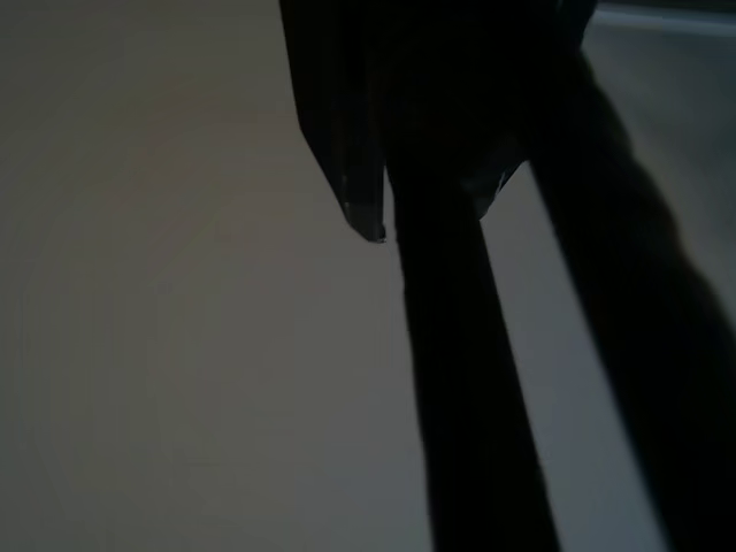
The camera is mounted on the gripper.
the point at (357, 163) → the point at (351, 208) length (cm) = 1.3
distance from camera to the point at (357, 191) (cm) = 8.2
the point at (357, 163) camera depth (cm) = 7.7
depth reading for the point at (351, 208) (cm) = 8.8
